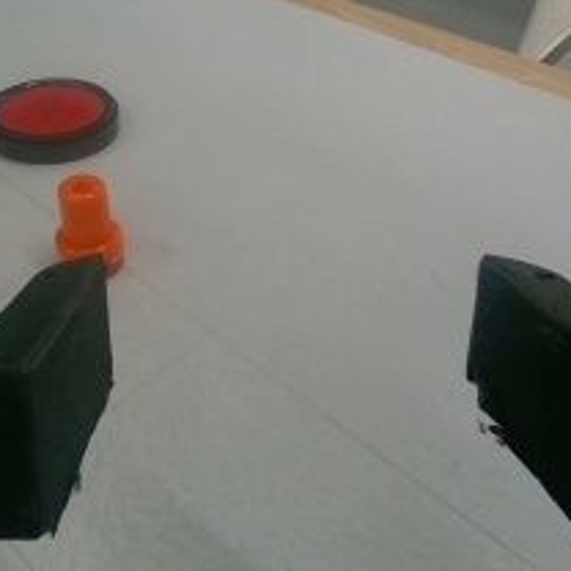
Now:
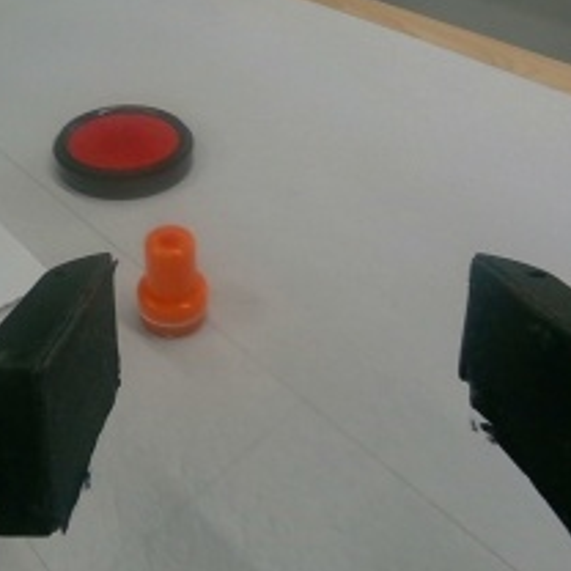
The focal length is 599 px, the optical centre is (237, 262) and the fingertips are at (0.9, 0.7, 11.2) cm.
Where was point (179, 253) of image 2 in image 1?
[90, 198]
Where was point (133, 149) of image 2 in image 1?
[58, 117]
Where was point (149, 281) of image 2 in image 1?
[65, 228]
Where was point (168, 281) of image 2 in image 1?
[82, 226]
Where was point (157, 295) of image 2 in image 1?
[73, 240]
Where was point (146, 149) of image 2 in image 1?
[72, 117]
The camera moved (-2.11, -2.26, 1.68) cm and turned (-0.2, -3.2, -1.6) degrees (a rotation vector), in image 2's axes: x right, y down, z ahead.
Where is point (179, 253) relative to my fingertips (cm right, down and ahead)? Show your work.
In image 1: (90, 198)
Lens distortion: small
Without the rotation = (90, 198) rotated by (0.2, 3.2, 1.6) degrees = (127, 193)
Disparity in y = 193 - 253 = -60 px
Pixels from centre = 193 - 262 = -69 px
Depth = (focal length * move down - pixels from centre * move ahead) / disparity = (599 * (-2.26) - (-69) * 1.68) / (-60) = (-1353.74 - (-115.92)) / (-60) = -1237.82 / (-60) = 20.6 cm
Right of the camera = (x - centre x) * depth / focal length = (179 - 237) * 20.6 / 599 = -2.0 cm
Down from the camera = (y - centre y) * depth / focal length = (253 - 262) * 20.6 / 599 = -0.3 cm
From the fingertips = (right, down, depth) - fingertips = (-2.0, -0.3, 20.6) - (0.9, 0.7, 11.2) = (-2.9, -1.0, 9.4) cm
Between the fingers? no
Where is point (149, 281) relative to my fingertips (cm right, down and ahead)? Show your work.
In image 1: (65, 228)
Lens distortion: small
Without the rotation = (65, 228) rotated by (0.2, 3.2, 1.6) degrees = (102, 222)
Disparity in y = 222 - 281 = -59 px
Pixels from centre = 222 - 262 = -40 px
Depth = (focal length * move down - pixels from centre * move ahead) / disparity = (599 * (-2.26) - (-40) * 1.68) / (-59) = (-1353.74 - (-67.2)) / (-59) = -1286.54 / (-59) = 21.8 cm
Right of the camera = (x - centre x) * depth / focal length = (149 - 237) * 21.8 / 599 = -3.2 cm
Down from the camera = (y - centre y) * depth / focal length = (281 - 262) * 21.8 / 599 = 0.7 cm
From the fingertips = (right, down, depth) - fingertips = (-3.2, 0.7, 21.8) - (0.9, 0.7, 11.2) = (-4.1, 0.0, 10.6) cm
Between the fingers? no
